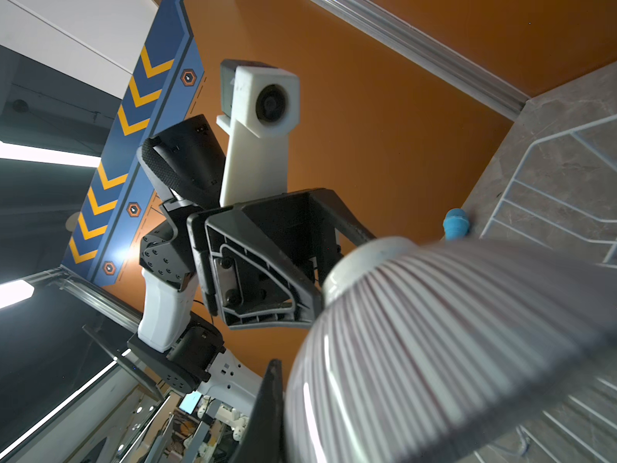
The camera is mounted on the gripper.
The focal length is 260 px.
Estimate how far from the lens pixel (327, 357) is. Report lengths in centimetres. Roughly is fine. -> Approximately 7 centimeters
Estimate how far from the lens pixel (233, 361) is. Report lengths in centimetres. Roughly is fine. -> Approximately 45 centimeters
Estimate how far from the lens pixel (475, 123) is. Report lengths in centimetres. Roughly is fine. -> Approximately 68 centimeters
